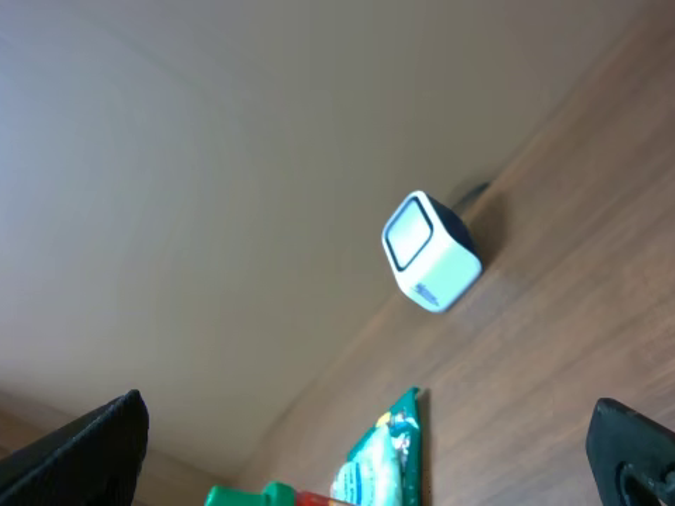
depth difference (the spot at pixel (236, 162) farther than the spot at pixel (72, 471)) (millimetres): 553
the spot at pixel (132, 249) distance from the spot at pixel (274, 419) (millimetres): 438
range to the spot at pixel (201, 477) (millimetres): 1051
